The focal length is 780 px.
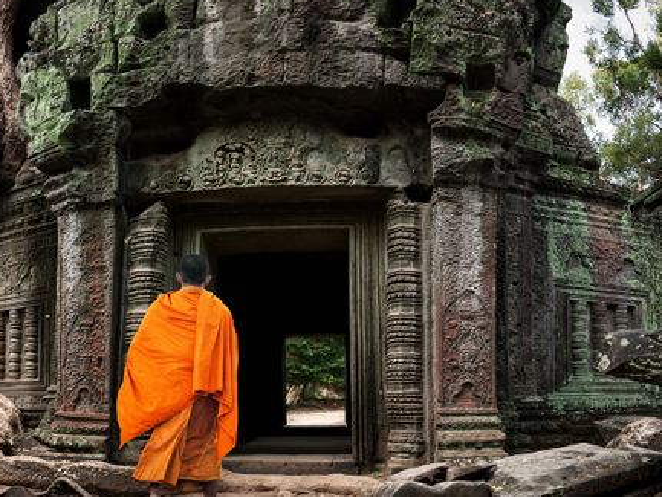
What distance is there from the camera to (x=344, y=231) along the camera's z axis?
5.97 meters

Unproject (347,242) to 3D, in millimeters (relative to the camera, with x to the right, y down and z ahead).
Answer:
(125, -46, 6219)

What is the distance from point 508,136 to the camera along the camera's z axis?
568 centimetres

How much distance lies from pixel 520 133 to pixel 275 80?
188cm

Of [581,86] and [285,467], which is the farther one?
[581,86]

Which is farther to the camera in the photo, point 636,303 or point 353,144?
point 636,303

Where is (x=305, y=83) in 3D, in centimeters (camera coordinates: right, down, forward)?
(-18, -109, 525)

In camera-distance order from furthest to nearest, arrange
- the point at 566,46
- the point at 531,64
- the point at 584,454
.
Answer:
the point at 566,46 > the point at 531,64 > the point at 584,454

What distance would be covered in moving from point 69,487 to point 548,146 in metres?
4.39

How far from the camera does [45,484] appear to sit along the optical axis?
4.63m

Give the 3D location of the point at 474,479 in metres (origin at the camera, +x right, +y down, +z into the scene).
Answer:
(0.56, 0.91, 3.14)

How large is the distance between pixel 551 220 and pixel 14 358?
186 inches

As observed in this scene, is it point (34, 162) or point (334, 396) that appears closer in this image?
point (34, 162)

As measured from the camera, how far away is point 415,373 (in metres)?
5.34

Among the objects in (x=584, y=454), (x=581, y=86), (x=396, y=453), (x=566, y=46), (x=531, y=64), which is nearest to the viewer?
(x=584, y=454)

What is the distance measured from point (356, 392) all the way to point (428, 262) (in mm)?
1056

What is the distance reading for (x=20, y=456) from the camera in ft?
16.3

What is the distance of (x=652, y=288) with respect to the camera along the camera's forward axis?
738 cm

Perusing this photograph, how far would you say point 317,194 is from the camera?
5662 millimetres

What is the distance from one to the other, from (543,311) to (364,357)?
1.72 m

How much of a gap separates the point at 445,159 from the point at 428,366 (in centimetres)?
140

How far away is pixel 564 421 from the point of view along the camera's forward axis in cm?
624

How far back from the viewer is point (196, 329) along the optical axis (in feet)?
13.7
